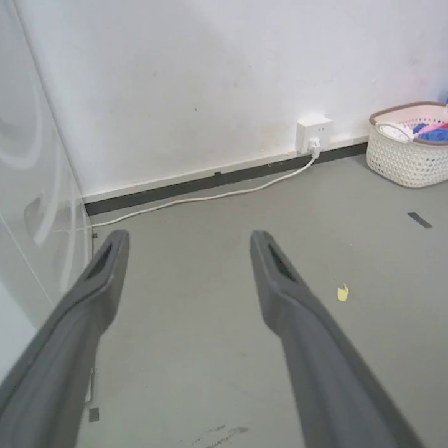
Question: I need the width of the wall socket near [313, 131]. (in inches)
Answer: 4.1

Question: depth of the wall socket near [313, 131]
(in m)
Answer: 0.874

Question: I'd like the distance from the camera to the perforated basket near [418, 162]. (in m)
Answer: 0.758

